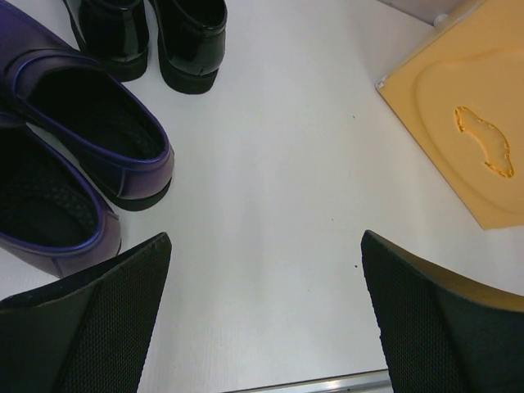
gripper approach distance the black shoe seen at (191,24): 0.28 m
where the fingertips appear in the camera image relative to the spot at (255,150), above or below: below
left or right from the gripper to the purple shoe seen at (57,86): left
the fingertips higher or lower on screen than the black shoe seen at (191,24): lower
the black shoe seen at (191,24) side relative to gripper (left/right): left
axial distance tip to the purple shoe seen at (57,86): 0.17 m
